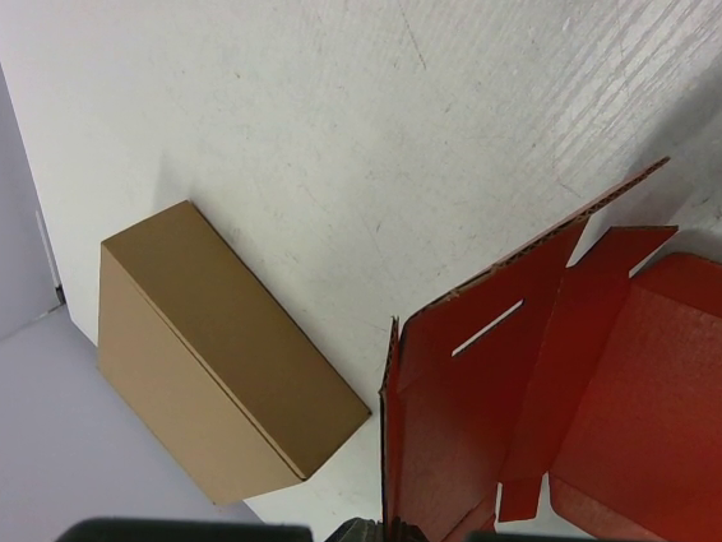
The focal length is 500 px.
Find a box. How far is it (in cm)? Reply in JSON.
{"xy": [203, 353], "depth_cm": 28.3}
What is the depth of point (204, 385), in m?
0.30
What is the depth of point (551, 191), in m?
0.17
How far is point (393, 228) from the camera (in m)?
0.23
